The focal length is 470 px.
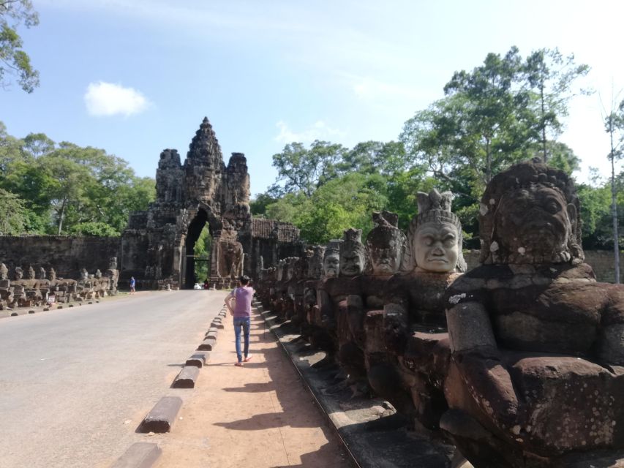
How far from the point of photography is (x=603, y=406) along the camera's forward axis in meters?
2.12

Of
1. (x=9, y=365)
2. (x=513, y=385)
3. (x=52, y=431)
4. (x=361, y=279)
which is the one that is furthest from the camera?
(x=9, y=365)

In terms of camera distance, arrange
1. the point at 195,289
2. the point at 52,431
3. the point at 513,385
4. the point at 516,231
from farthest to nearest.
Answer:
the point at 195,289 → the point at 52,431 → the point at 516,231 → the point at 513,385

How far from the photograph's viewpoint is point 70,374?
21.0ft

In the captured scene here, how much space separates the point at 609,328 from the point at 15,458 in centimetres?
404

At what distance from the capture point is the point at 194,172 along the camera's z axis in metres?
40.8

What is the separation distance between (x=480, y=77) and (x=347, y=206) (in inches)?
582

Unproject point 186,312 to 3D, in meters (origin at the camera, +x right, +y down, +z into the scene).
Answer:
(-4.48, 2.82, 17.02)

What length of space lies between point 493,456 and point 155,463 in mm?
2483

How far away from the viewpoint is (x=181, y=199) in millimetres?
42250

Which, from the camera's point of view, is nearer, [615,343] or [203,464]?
[615,343]

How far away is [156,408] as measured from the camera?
181 inches

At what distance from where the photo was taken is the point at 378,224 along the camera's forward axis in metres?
5.33

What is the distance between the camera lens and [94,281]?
26016 millimetres

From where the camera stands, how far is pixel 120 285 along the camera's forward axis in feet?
128

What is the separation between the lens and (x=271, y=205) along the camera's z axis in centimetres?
5716

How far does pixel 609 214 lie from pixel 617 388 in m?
30.5

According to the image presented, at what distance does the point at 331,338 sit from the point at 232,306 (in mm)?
2367

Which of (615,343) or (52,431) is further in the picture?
(52,431)

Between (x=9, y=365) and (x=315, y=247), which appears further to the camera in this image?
(x=315, y=247)

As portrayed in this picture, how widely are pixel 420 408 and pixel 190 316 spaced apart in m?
12.9

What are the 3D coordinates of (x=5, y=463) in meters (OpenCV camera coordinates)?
(-2.22, 1.66, 3.45)

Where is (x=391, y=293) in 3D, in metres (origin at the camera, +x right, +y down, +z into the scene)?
(0.65, 0.48, 3.85)
